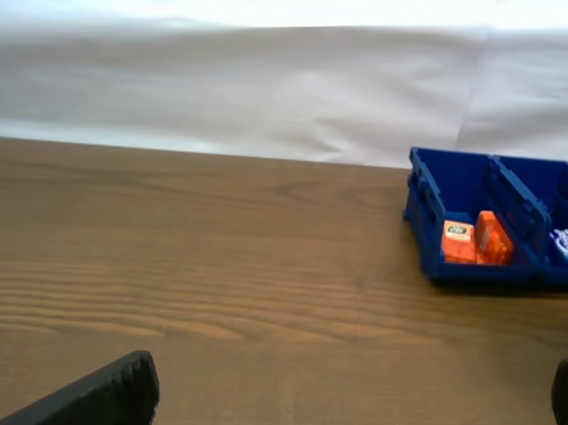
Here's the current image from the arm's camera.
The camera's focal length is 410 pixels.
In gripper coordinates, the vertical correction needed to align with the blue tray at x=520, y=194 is 7 centimeters down.
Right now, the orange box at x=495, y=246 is 33 centimeters from the gripper tips.
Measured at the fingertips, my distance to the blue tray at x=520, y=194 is 35 centimeters.
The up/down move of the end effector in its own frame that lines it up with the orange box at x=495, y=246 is 12 centimeters down.
